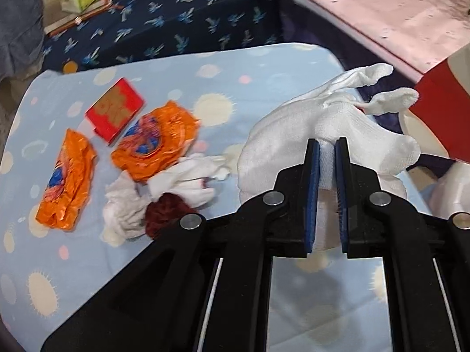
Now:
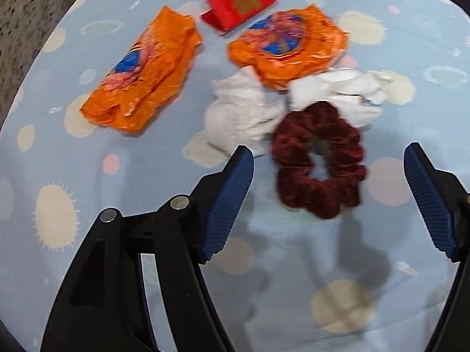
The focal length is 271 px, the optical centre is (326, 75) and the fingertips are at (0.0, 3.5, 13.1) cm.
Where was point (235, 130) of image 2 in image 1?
[119, 221]
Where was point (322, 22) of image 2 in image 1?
[170, 120]
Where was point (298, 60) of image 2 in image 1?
[157, 157]
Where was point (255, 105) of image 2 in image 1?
[131, 201]
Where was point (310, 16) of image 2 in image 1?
[163, 115]
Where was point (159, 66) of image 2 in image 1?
[73, 179]
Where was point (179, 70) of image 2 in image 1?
[86, 180]
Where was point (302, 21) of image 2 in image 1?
[157, 122]
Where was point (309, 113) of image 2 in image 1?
[160, 203]
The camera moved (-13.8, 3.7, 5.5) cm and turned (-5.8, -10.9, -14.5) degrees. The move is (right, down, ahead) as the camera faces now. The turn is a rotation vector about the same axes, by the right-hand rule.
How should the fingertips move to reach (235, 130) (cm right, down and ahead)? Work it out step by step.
Same point in image 1: (119, 221)
Lens distortion: too large to triangulate
Estimated depth: about 18.3 cm
Right of the camera: about -6.6 cm
Down from the camera: about 3.9 cm
From the fingertips = (right, down, depth) - fingertips = (-6.6, 3.9, 18.3) - (0.0, 3.5, 13.1) = (-6.6, 0.4, 5.2) cm
Is that point where the fingertips would close? no
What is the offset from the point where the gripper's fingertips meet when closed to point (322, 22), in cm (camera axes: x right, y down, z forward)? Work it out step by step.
Same point in image 1: (170, 120)
Lens distortion: too large to triangulate
Estimated depth: about 27.9 cm
Right of the camera: about -0.5 cm
Down from the camera: about -5.6 cm
From the fingertips = (right, down, depth) - fingertips = (-0.5, -5.6, 27.9) - (0.0, 3.5, 13.1) = (-0.5, -9.1, 14.8) cm
Is that point where the fingertips would close? no
